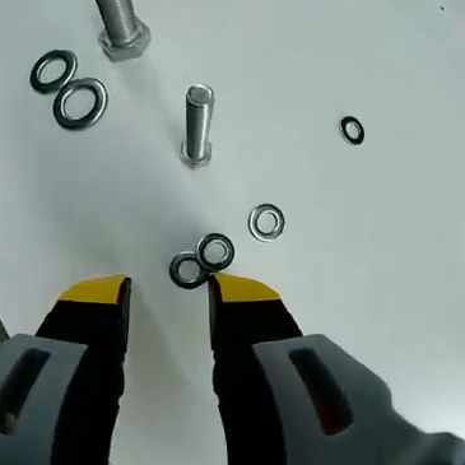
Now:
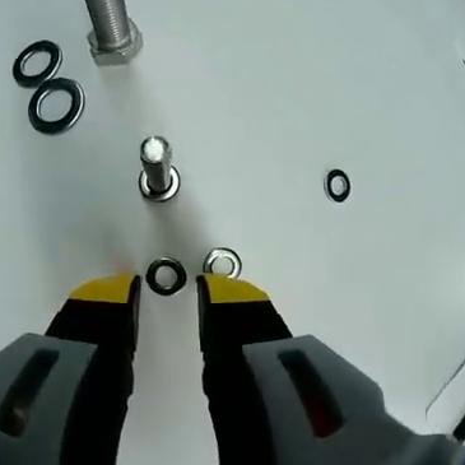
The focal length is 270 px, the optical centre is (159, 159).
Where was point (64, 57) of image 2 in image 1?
[79, 61]
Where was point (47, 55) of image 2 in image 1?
[62, 62]
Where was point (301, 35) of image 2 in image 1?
[289, 9]
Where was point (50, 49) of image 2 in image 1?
[63, 56]
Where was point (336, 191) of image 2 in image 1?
[352, 135]
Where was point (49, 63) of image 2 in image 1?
[64, 68]
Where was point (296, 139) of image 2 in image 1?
[305, 98]
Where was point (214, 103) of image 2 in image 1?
[226, 78]
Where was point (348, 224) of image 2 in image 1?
[369, 167]
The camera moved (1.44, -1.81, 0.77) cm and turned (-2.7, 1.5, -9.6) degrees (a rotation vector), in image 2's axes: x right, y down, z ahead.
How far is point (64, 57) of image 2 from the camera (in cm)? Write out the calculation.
In image 1: (79, 61)
Lens distortion: too large to triangulate
Estimated depth ≈ 15.8 cm
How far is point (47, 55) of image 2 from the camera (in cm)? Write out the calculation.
In image 1: (62, 62)
Lens distortion: too large to triangulate
Estimated depth ≈ 15.9 cm
